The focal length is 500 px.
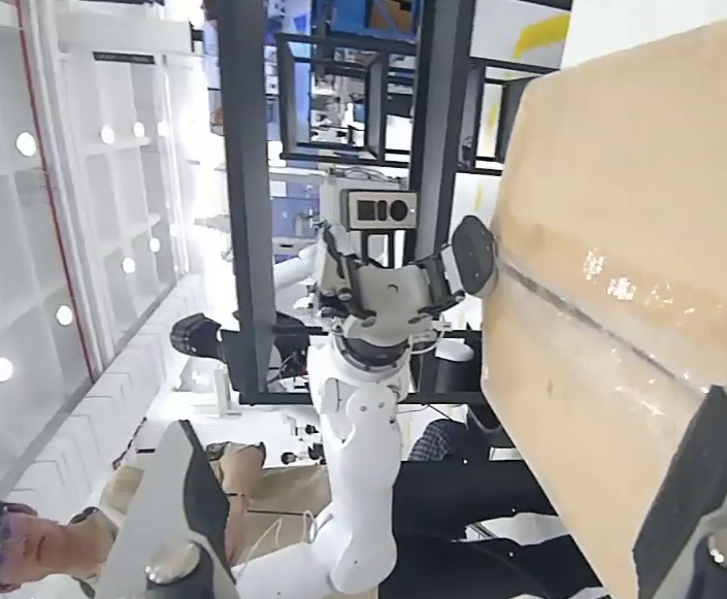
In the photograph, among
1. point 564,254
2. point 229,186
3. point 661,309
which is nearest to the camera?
point 661,309

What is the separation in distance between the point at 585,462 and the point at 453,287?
18.3 centimetres

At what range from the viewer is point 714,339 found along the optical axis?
149 mm

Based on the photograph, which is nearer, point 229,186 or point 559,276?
point 559,276

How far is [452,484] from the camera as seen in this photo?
1.023 m

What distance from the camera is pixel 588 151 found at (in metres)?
0.253

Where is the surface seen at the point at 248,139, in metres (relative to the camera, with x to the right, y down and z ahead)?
(-0.177, -0.242, 0.859)

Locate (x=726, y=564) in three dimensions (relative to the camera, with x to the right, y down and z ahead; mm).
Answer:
(50, 37, 57)

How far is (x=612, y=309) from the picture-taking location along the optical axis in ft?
0.706

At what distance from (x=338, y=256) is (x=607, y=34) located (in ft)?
1.409

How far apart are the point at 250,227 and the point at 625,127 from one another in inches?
27.91

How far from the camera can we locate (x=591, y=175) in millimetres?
246

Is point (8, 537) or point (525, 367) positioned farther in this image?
point (8, 537)

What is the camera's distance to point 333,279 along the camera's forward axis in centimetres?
36.8

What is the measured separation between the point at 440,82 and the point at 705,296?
32.28 inches

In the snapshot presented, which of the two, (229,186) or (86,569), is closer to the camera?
(229,186)

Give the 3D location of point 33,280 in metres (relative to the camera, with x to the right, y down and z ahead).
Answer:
(-3.084, -0.137, 5.347)

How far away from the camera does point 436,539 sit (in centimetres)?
98.1

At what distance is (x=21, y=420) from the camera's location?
5.040 m

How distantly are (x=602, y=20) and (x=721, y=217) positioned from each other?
20.25 inches

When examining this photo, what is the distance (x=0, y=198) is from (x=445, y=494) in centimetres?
536.4

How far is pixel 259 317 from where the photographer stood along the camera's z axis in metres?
0.929

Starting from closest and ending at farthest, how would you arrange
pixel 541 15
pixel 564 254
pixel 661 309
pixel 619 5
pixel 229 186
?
1. pixel 661 309
2. pixel 564 254
3. pixel 619 5
4. pixel 229 186
5. pixel 541 15
